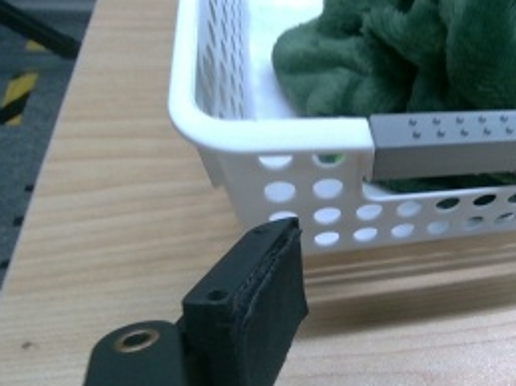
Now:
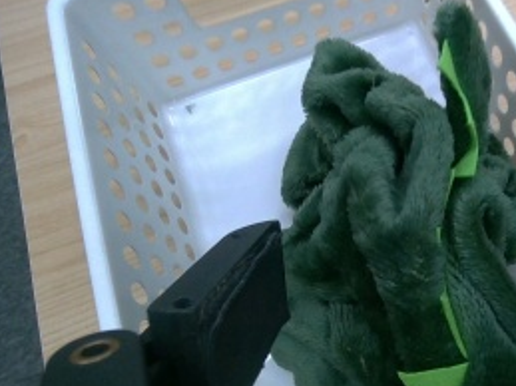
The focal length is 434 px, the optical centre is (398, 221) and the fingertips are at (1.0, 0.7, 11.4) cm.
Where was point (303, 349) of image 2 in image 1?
[330, 65]
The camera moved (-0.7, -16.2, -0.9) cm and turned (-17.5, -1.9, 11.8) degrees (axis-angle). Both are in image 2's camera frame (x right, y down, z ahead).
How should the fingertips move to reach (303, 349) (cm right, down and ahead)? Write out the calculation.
In image 1: (330, 65)
Lens distortion: small
Without the rotation = (330, 65) rotated by (17.5, 1.9, -11.8) degrees = (284, -86)
Shift in y = -86 - 349 = -435 px
Pixels from centre = -86 - 221 = -307 px
Depth = (focal length × move down - pixels from centre × move ahead) / shift = (434 × (-16.2) - (-307) × (-0.9)) / (-435) = (-7030.8 - 276.3) / (-435) = -7307.1 / (-435) = 16.8 cm
Right of the camera = (x - centre x) × depth / focal length = (303 - 398) × 16.8 / 434 = -3.7 cm
Down from the camera = (y - centre y) × depth / focal length = (349 - 221) × 16.8 / 434 = 5.0 cm
From the fingertips = (right, down, depth) - fingertips = (-3.7, 5.0, 16.8) - (1.0, 0.7, 11.4) = (-4.7, 4.3, 5.4) cm
Would the fingertips close on that exact spot? no
